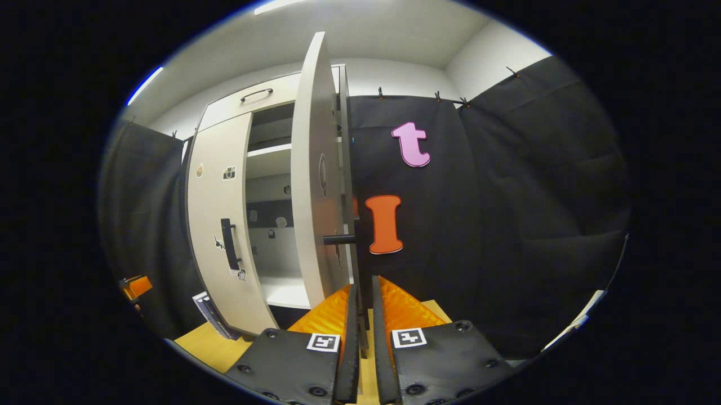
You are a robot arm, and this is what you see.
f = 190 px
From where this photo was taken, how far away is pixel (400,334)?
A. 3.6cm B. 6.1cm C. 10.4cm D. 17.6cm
B
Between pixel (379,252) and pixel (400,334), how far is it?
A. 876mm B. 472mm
A
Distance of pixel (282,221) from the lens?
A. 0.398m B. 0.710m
B
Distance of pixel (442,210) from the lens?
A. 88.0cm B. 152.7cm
A
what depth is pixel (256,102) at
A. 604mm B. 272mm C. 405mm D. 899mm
C
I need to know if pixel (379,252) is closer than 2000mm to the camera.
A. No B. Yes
B
